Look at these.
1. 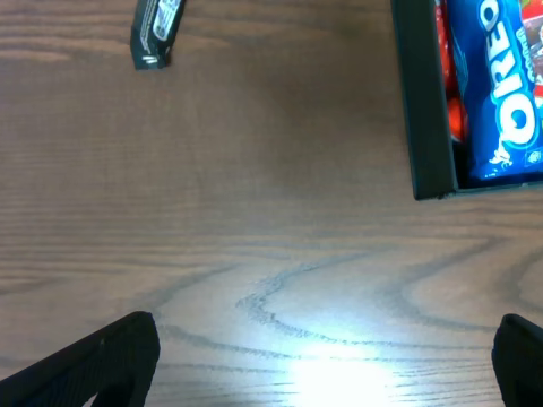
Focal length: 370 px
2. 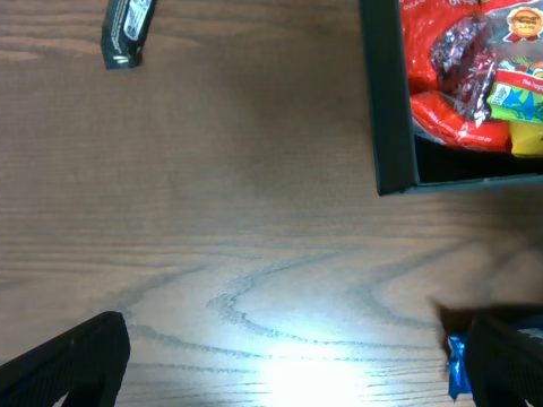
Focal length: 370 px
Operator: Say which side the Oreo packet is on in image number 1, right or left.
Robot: Right.
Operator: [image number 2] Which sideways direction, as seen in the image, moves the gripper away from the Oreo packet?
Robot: Right.
